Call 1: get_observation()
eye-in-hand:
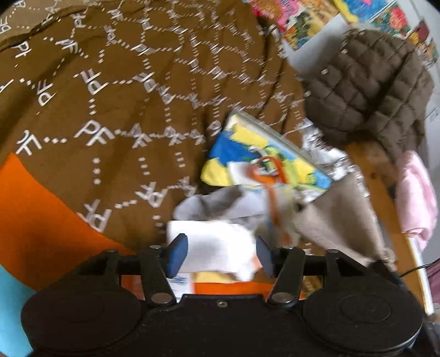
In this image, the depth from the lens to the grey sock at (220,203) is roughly 25 cm.
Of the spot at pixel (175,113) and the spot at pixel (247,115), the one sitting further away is the spot at pixel (247,115).
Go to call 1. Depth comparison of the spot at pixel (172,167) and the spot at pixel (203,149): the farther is the spot at pixel (203,149).
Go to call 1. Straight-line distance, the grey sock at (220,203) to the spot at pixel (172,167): 8 cm.
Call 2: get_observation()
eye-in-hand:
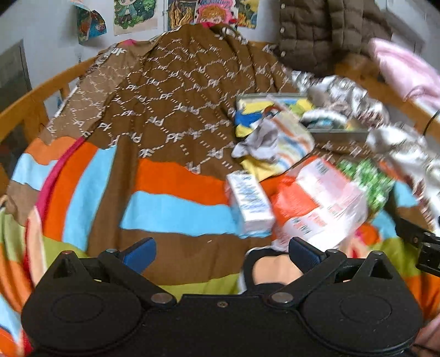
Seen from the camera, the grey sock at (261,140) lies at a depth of 42 cm.
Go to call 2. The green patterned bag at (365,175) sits 34 cm from the camera.
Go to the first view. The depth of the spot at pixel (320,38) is 78 cm.
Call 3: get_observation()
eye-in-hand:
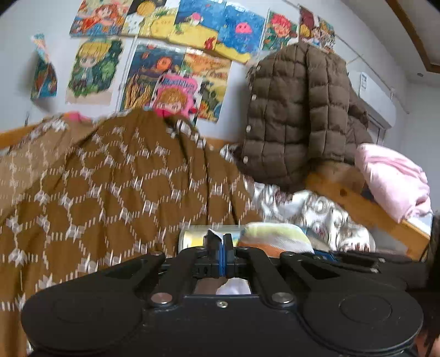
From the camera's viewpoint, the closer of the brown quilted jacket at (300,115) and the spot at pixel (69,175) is the spot at pixel (69,175).
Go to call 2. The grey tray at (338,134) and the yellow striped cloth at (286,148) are 17 cm apart.
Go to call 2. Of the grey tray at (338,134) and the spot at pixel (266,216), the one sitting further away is the grey tray at (338,134).
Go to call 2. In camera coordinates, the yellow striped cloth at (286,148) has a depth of 43 cm.
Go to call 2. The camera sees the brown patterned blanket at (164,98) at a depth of 47 cm.
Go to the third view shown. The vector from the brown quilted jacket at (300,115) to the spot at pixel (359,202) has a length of 40 cm.
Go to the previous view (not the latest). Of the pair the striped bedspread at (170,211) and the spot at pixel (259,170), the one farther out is the spot at pixel (259,170).
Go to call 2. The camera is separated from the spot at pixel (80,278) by 6 cm.
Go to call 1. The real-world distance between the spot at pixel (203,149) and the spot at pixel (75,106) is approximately 23 cm.
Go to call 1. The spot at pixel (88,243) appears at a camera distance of 14 cm.
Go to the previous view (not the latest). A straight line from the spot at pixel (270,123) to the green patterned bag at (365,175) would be 23 cm long.
